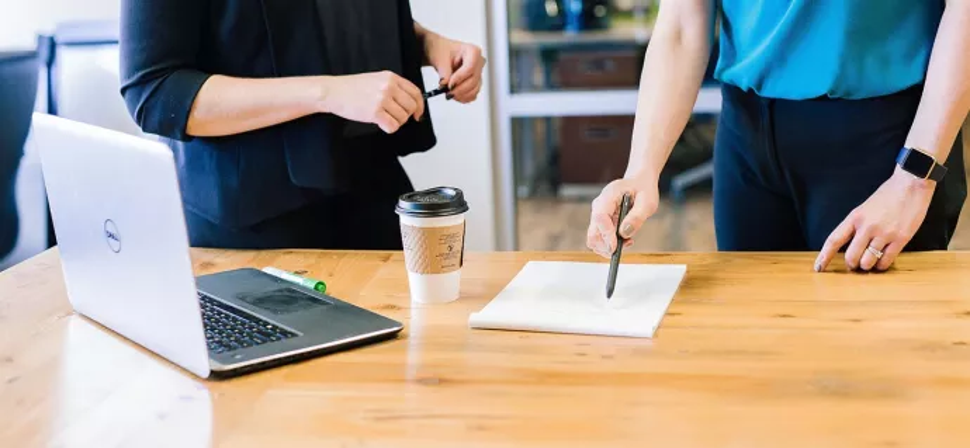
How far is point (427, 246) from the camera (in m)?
1.348
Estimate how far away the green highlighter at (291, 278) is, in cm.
143.9
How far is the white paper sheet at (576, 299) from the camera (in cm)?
133.3
